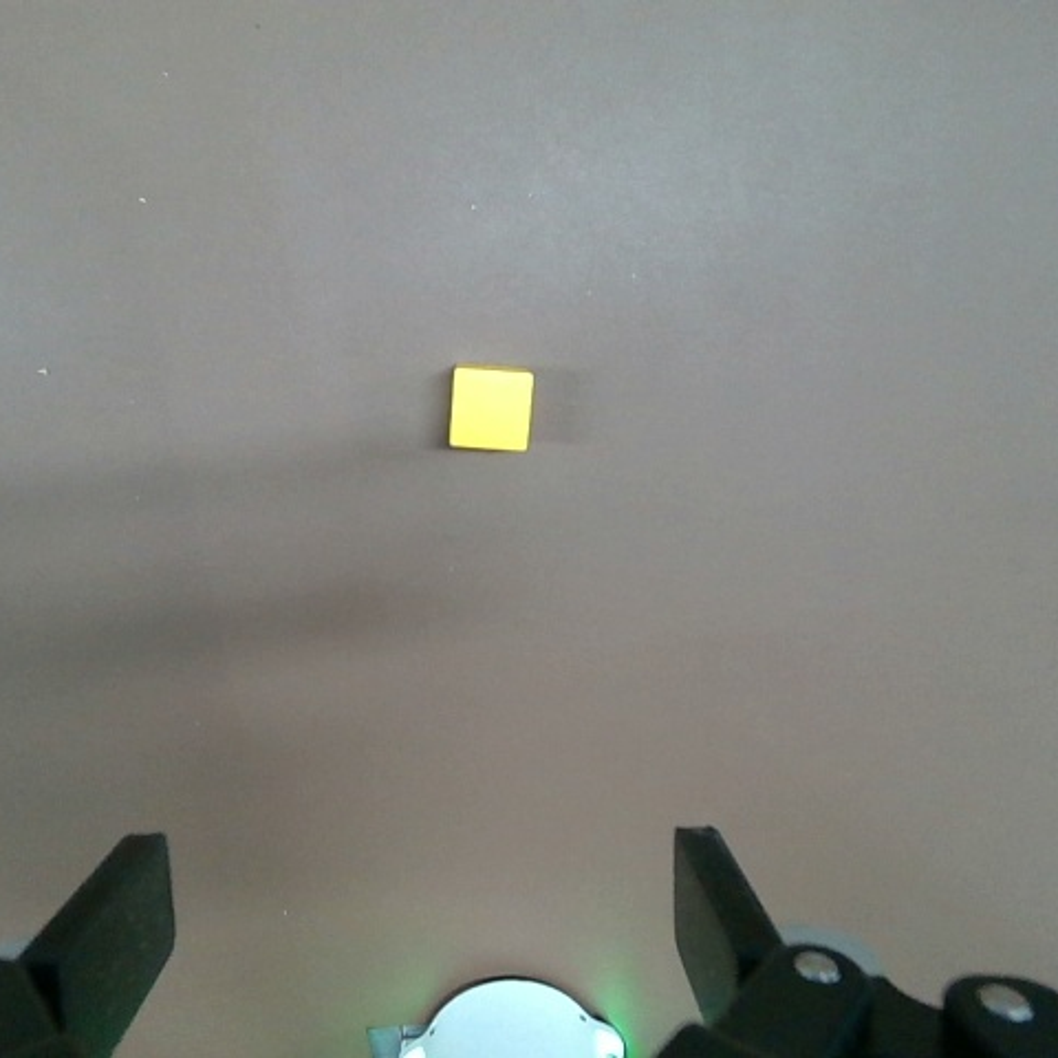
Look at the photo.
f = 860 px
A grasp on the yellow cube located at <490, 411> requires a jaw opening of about 5 cm.
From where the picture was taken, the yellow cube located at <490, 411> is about 54 cm away.
